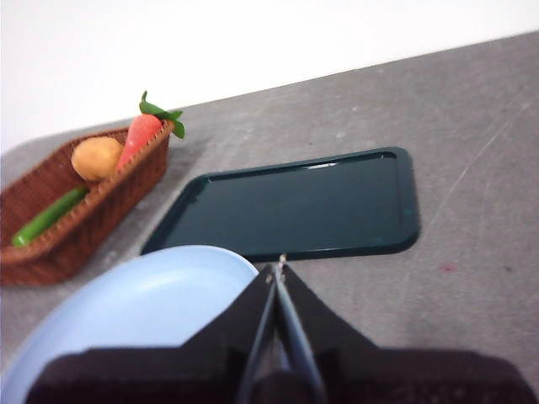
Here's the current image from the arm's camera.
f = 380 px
Given the gripper's current pointing direction, how far ahead of the fingertips is the dark tray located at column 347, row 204?
(A) 23.2 cm
(B) 46.0 cm
(A)
What planar move lines the claw up with the blue plate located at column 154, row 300, no forward motion?
(A) 10.2 cm to the right / 12.0 cm down
(B) 10.2 cm to the right / 12.0 cm up
(C) 10.2 cm to the left / 12.0 cm up
(D) 10.2 cm to the left / 12.0 cm down
(D)
Measure the gap from the fingertips to the pepper located at column 62, row 205.
(A) 25.4 cm
(B) 41.6 cm
(B)
Sideways distance, fingertips to the dark tray?
(A) 6.7 cm to the right
(B) 6.7 cm to the left
(A)
